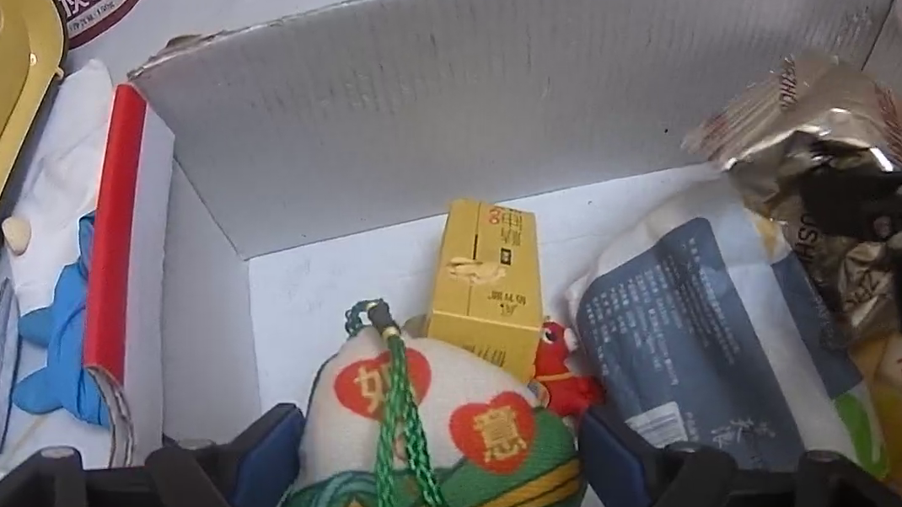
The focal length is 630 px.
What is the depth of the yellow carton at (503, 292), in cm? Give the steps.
Physical size ≈ 3.1 cm
Endpoints: (433, 278), (542, 300)
Size in the image = √((542 - 433)² + (300 - 278)²) = 111 px
Depth = focal length · physical size / size in the image = 630 · 3.1 / 111 = 17.6 cm
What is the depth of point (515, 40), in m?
0.186
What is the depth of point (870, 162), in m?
0.132
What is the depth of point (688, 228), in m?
0.177
